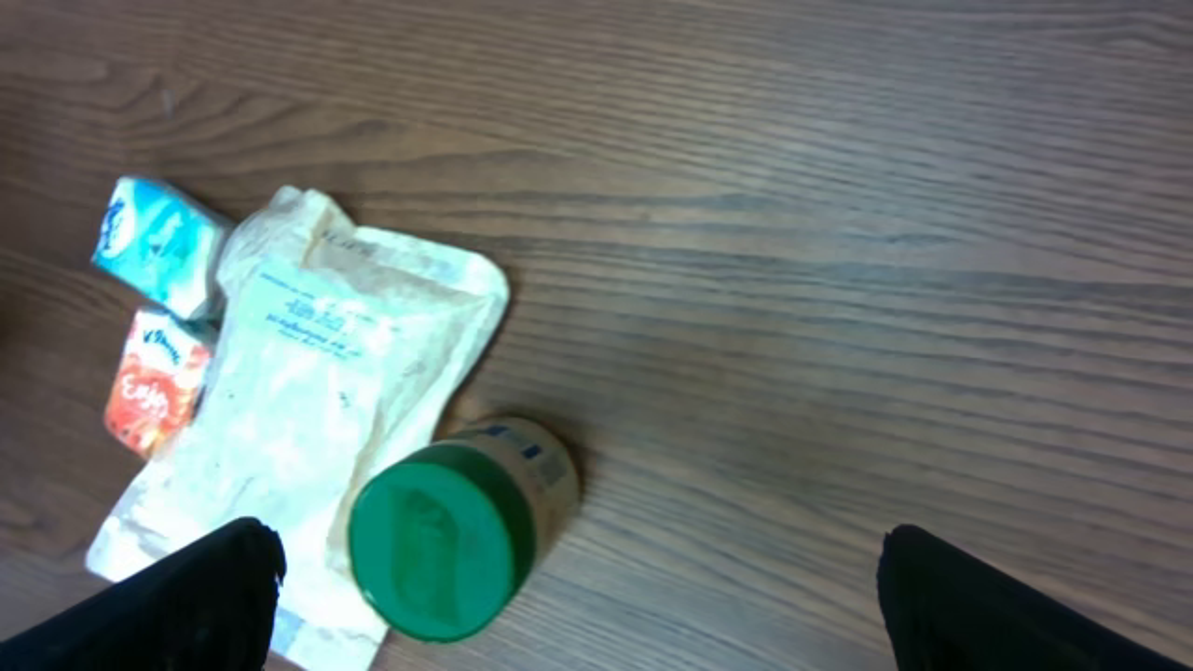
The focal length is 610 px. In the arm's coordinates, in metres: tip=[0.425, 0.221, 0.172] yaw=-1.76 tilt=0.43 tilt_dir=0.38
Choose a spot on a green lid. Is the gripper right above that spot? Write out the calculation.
Green lid: pixel (440, 528)
Spot straight below the gripper: (689, 387)
Gap right in the image ~ -0.077 m
Gap up in the image ~ -0.040 m
Image right, in the arm's axes = (cos(yaw), sin(yaw)) = (cos(-1.76), sin(-1.76)) = (-0.188, -0.982)
Image up, in the arm's axes = (-sin(yaw), cos(yaw)) = (0.982, -0.188)
Move = gap right * image right + gap up * image up = -0.077 * (-0.188, -0.982) + (-0.040) * (0.982, -0.188) = (-0.025, 0.083) m
New position = tip + move = (0.425, 0.221) + (-0.025, 0.083) = (0.400, 0.304) m
Length of the move = sqrt((-0.025)**2 + 0.083**2) = 0.087 m
Lined up (within 0.02 m)? 0.087 >= 0.02, so no
